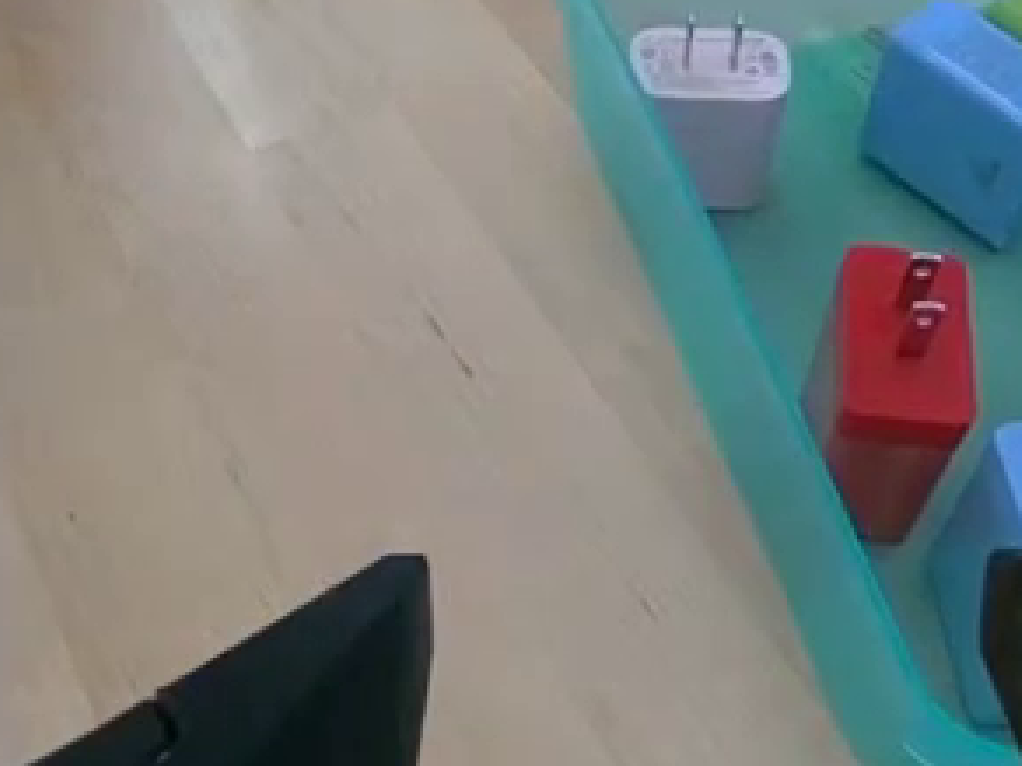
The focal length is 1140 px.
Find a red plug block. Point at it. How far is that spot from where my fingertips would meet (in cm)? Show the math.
Where the fingertips would meet: pixel (725, 607), depth ≈ 10.9 cm
Red plug block: pixel (894, 358), depth ≈ 24.2 cm
Forward = object depth - fingertip depth = 24.2 - 10.9 = 13.3 cm
Right of the fingertips ≈ 4.9 cm
Down from the fingertips ≈ -3.0 cm
Straight-line distance = √(forward² + right² + down²) = √(13.3² + 4.9² + (-3.0)²) = 14.5 cm
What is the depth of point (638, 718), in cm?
25.5
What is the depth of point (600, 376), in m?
0.306
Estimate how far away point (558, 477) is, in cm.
28.9
